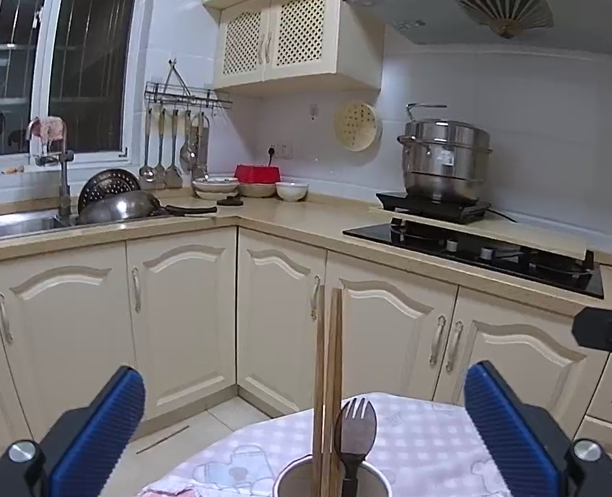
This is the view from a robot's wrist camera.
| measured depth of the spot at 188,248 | 124.3 cm. |
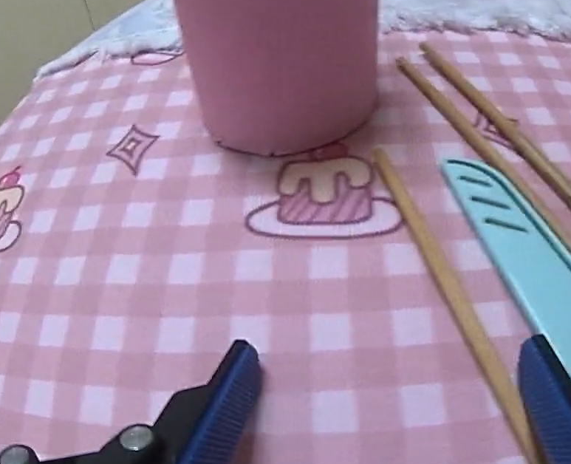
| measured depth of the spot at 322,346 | 12.8 cm. |
